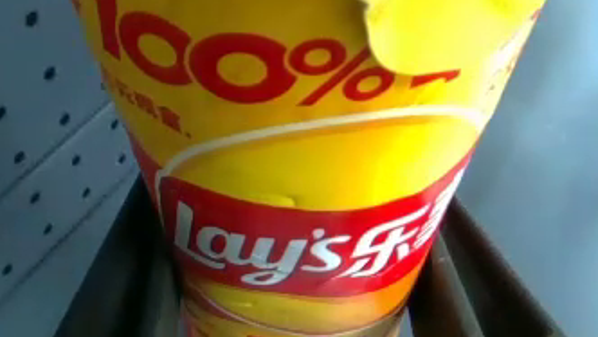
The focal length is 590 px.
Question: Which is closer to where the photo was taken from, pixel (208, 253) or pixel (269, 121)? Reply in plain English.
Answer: Pixel (269, 121), by the look of it.

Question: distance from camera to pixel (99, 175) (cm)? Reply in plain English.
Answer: The depth is 28.0 centimetres.

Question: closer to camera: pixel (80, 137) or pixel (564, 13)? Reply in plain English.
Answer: Pixel (80, 137) sits closer.

